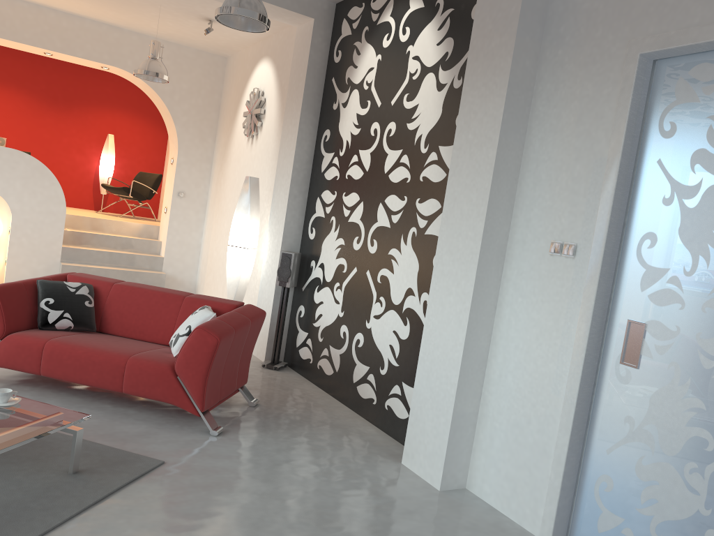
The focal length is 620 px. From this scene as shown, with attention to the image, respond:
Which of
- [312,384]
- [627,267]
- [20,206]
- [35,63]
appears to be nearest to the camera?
[627,267]

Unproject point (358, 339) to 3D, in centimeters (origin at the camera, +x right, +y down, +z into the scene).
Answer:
(1, 57, 494)

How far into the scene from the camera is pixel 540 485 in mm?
3239

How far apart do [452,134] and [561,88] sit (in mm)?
922

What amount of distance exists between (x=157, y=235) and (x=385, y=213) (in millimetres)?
5305

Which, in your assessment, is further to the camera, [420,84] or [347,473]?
[420,84]

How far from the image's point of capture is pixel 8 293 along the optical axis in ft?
13.9

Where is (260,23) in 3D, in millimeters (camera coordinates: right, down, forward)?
(-683, -1729, 4375)

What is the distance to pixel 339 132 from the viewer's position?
5557mm

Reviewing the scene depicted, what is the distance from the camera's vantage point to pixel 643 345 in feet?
9.54

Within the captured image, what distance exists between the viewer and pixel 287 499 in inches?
126

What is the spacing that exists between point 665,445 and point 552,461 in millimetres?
581

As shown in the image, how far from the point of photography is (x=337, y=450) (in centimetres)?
401

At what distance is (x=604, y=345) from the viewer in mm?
3119

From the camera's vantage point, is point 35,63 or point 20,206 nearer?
point 20,206

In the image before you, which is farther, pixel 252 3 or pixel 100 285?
pixel 100 285

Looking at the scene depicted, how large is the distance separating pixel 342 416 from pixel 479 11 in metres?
2.98

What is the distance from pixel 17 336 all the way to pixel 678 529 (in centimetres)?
400

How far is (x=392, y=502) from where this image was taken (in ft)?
11.0

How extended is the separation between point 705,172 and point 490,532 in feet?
6.66

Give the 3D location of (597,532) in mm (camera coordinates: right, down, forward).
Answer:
(1175, 1291, 3024)

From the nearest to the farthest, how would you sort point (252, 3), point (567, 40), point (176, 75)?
point (567, 40), point (252, 3), point (176, 75)

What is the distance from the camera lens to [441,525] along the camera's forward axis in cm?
318
